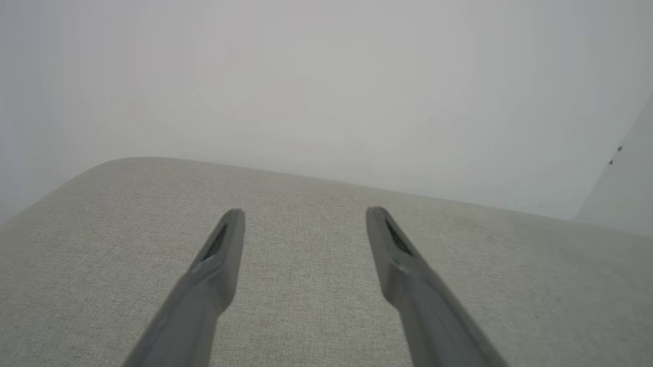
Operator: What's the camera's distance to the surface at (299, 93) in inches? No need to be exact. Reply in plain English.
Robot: Measured from the camera, the surface at (299, 93) is 24 in away.
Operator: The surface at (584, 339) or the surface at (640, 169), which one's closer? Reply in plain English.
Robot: Between the surface at (640, 169) and the surface at (584, 339), the lens is nearest to the surface at (584, 339).
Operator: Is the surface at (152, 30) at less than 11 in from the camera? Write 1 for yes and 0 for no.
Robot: 0
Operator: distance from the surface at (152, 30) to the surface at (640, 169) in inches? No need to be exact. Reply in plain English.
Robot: In the real scene, the surface at (152, 30) and the surface at (640, 169) are separated by 44 in, point to point.
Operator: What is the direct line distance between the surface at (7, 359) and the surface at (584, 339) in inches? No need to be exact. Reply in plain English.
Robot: Going straight from the surface at (7, 359) to the surface at (584, 339) covers 19 in.
